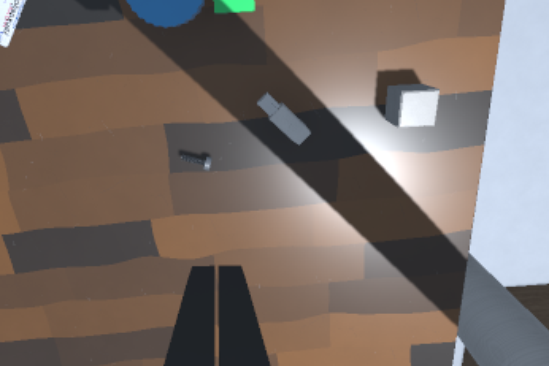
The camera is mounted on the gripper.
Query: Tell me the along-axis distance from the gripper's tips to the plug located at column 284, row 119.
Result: 18.9 centimetres.
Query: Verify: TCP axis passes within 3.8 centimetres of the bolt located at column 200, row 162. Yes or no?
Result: Yes.
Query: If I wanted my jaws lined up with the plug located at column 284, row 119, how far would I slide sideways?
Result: Right: 5.5 centimetres.
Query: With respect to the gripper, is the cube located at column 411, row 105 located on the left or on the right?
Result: Right.
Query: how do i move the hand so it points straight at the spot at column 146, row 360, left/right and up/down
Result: Left: 8.0 centimetres; down: 26.2 centimetres.
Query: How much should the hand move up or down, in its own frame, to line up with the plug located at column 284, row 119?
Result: Up: 1.5 centimetres.
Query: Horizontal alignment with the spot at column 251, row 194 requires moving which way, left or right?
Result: Right.
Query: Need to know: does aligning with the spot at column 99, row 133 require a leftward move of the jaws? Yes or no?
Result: Yes.
